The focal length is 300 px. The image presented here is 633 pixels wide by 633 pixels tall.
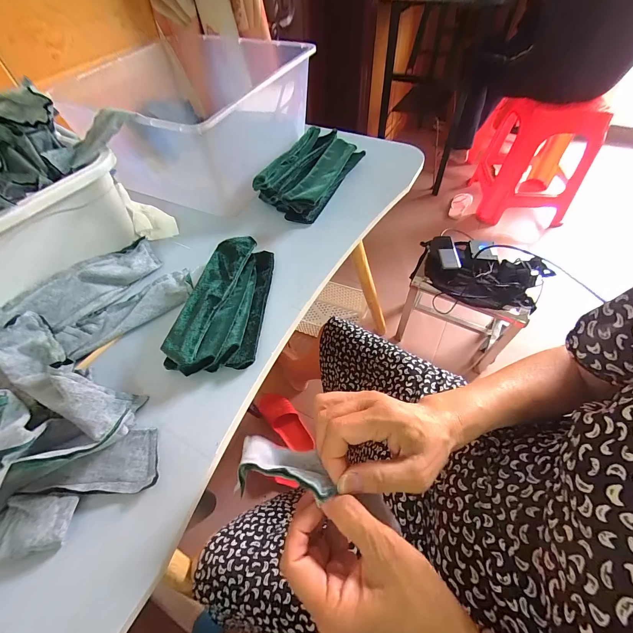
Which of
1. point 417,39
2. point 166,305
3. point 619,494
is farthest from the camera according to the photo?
point 417,39

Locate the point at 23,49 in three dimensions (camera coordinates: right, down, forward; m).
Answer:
(-0.385, -0.352, 0.399)

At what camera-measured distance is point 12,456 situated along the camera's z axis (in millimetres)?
215

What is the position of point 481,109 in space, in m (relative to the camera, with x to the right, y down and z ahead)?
(0.720, -0.904, 1.321)

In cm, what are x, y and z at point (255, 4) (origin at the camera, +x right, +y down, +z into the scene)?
(-10.7, -54.7, 53.1)

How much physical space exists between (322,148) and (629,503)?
0.531 metres

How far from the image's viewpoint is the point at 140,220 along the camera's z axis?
1.401 feet

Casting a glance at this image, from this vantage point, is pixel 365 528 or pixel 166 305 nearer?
pixel 365 528

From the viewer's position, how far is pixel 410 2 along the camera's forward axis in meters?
1.151

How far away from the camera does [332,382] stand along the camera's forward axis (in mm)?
655

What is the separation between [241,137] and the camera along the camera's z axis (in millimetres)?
606

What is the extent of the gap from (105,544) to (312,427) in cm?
74.4

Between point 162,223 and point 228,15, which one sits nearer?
point 162,223

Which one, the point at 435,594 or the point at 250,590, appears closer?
the point at 435,594

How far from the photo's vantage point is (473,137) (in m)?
1.462

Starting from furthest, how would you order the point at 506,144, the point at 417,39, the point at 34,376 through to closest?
the point at 506,144 → the point at 417,39 → the point at 34,376

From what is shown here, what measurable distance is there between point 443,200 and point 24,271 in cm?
175.9

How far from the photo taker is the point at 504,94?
1.330m

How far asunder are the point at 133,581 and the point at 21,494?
0.373 ft

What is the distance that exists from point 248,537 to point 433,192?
1.676 m

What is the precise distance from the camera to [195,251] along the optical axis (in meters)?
0.429

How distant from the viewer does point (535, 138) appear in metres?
1.193

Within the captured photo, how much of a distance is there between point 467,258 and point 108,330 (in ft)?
3.055
